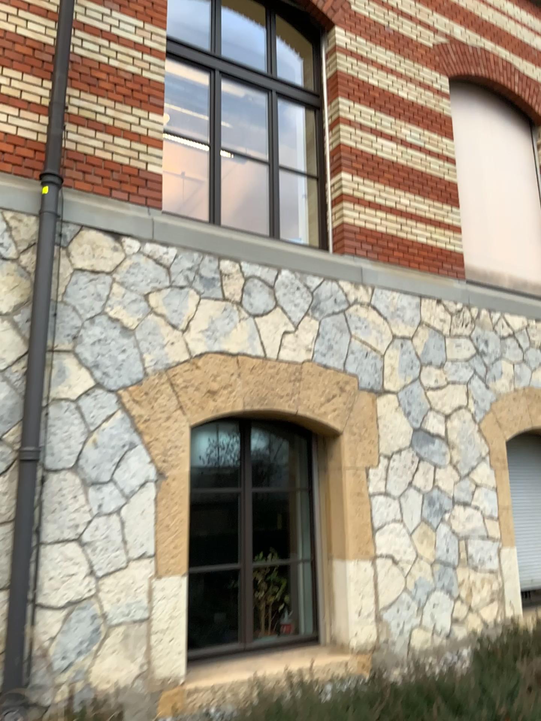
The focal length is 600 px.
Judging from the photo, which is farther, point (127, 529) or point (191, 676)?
point (191, 676)

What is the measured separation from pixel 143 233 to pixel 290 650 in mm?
3268

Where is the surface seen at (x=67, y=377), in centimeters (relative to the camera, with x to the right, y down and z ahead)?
(-126, 15, 378)

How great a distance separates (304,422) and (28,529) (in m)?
2.14

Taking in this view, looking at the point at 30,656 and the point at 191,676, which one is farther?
the point at 191,676

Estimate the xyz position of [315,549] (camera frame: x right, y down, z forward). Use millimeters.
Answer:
(372, 1581, 4852)

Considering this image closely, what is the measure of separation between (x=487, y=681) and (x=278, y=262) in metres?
3.18

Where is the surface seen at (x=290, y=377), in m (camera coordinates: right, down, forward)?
(0.16, 0.19, 4.64)

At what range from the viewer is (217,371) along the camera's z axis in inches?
171

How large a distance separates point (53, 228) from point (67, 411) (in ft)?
3.98

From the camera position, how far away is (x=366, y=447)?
488 centimetres

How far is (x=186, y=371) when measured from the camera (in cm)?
421

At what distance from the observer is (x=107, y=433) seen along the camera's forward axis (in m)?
3.84

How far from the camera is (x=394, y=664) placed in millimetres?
3145

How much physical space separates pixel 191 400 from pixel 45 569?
1.39m

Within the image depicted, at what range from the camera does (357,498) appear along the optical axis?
4734mm

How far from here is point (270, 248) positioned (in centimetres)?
484

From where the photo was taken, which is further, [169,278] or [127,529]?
[169,278]

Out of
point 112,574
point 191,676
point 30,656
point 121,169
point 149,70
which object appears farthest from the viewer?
point 149,70

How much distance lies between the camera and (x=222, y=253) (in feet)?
15.1

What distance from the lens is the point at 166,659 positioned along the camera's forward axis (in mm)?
3719

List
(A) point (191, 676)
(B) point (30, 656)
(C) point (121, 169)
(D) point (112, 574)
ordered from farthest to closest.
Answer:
(C) point (121, 169)
(A) point (191, 676)
(D) point (112, 574)
(B) point (30, 656)

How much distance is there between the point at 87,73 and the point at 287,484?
3.49 meters
